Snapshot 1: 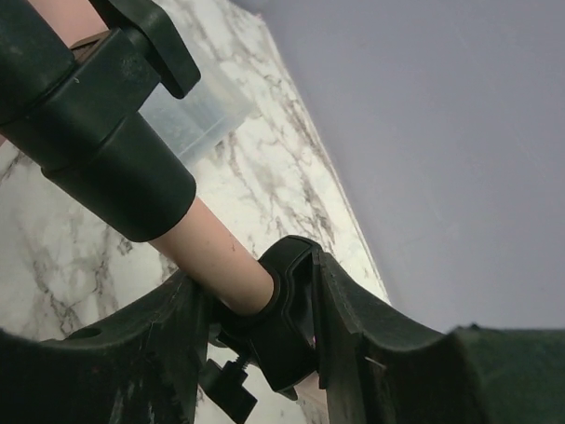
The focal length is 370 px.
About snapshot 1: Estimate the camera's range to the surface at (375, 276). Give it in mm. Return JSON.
{"result_mm": 512}
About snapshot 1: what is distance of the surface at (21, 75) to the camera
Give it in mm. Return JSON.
{"result_mm": 67}
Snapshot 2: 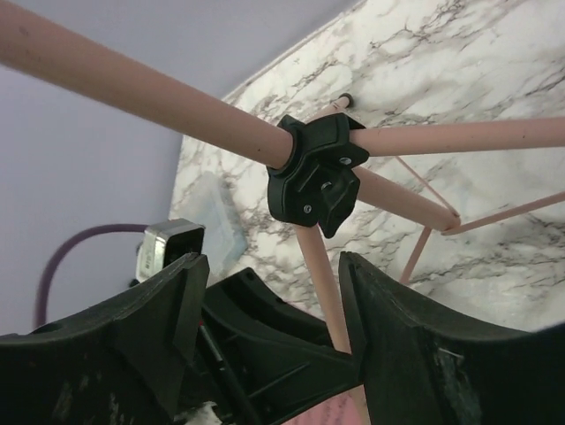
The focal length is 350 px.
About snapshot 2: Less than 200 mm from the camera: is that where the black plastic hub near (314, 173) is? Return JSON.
{"result": true}
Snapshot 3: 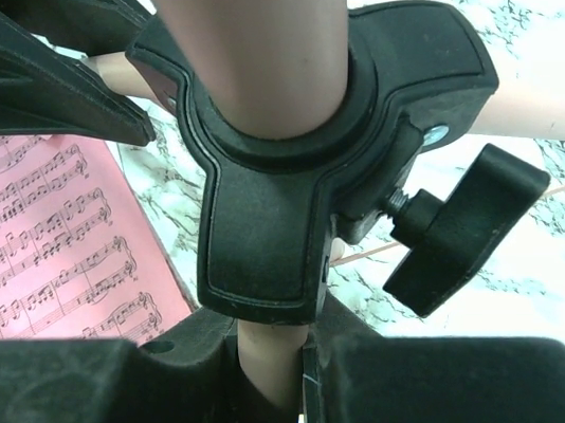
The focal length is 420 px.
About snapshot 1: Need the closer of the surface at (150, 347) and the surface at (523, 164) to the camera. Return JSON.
{"result": "surface at (150, 347)"}
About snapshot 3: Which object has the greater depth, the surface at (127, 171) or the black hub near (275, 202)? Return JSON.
{"result": "surface at (127, 171)"}
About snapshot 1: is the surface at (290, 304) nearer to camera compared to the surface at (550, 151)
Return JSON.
{"result": true}
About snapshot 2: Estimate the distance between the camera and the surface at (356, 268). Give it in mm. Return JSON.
{"result_mm": 121}
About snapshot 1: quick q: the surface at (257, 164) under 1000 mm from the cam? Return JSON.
{"result": true}
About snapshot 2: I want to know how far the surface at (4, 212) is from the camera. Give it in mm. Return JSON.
{"result_mm": 742}
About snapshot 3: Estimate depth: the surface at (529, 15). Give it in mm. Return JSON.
{"result_mm": 287}
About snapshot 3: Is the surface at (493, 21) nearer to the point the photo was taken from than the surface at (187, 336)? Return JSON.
{"result": false}
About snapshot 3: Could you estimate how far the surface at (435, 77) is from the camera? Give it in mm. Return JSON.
{"result_mm": 67}
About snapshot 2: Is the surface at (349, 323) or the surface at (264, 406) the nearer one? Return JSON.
{"result": "surface at (349, 323)"}
